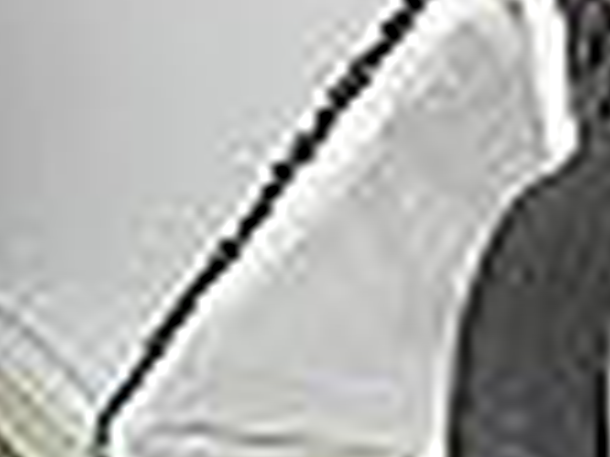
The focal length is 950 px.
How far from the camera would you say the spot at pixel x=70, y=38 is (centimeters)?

98.3 cm

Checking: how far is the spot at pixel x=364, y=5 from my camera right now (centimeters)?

73.0 cm

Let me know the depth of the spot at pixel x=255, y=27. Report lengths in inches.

32.0 in

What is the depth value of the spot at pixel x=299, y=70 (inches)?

31.8 in

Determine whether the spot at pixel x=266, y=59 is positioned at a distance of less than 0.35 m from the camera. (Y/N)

N

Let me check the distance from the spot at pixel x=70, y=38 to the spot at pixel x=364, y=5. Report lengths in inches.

15.1 in

